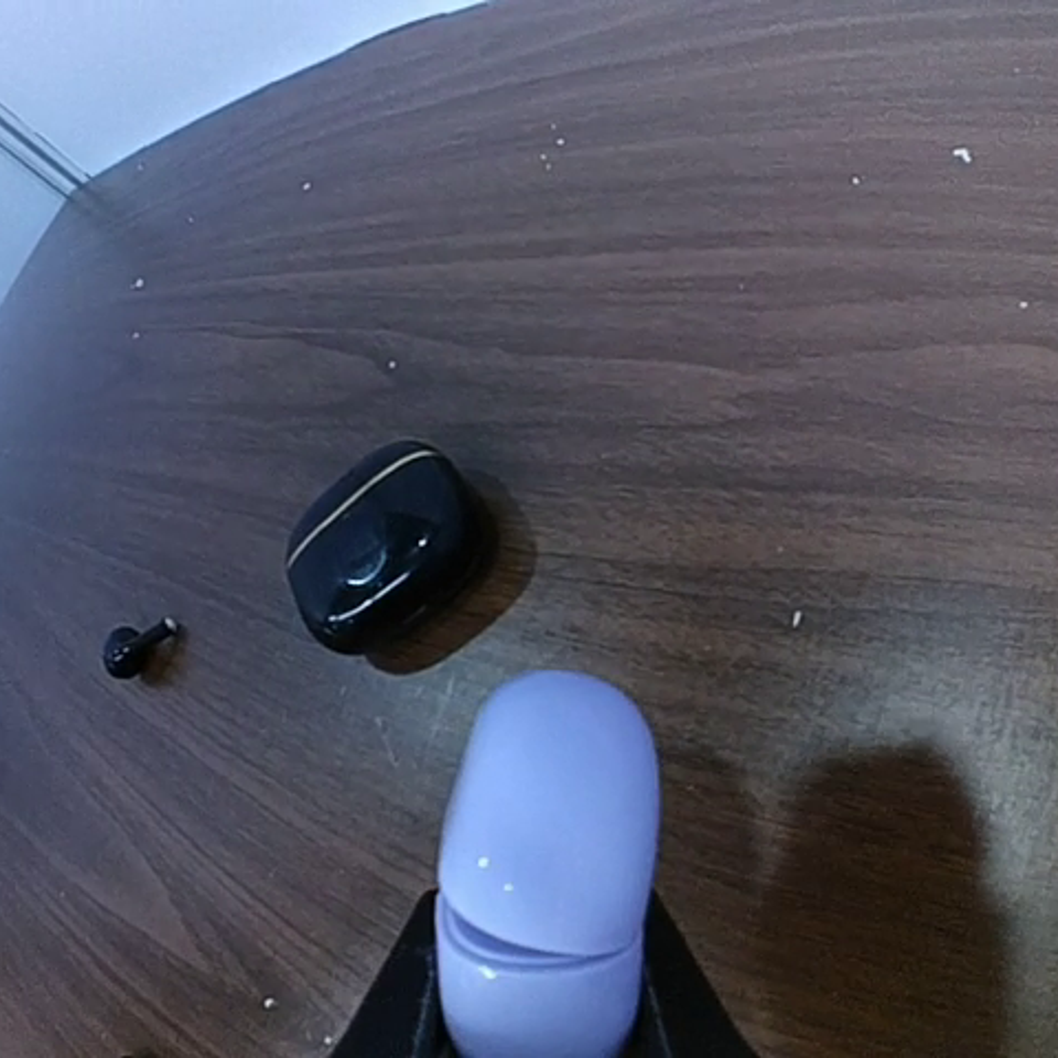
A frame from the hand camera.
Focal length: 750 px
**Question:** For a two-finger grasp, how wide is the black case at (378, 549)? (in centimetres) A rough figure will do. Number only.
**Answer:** 5

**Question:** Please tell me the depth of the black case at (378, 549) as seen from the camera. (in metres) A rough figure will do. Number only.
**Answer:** 0.17

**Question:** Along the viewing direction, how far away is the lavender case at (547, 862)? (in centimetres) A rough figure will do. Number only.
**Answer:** 7

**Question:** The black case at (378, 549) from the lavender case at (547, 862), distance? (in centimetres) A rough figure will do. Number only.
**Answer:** 12

